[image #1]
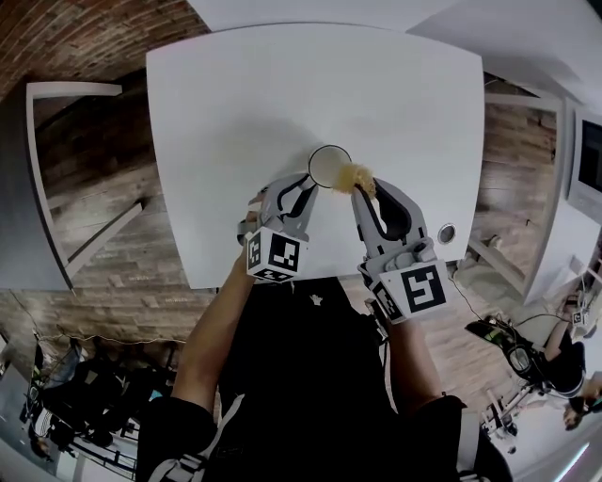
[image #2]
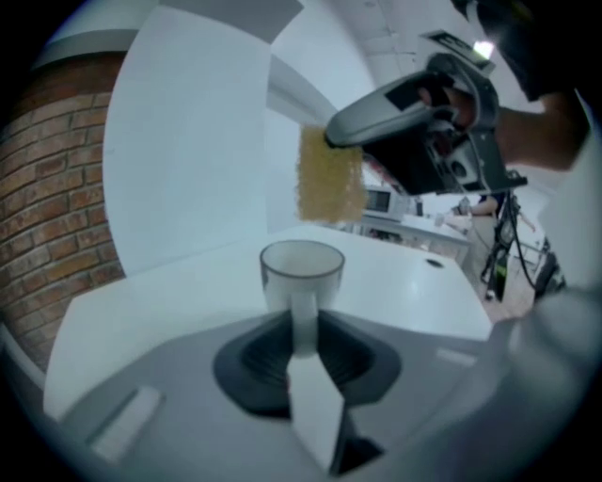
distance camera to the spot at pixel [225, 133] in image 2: 0.28 m
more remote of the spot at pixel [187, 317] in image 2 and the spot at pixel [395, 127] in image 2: The spot at pixel [187, 317] in image 2
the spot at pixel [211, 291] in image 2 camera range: 0.20 m
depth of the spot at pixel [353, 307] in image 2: 0.19 m
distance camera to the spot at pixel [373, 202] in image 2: 0.99 m
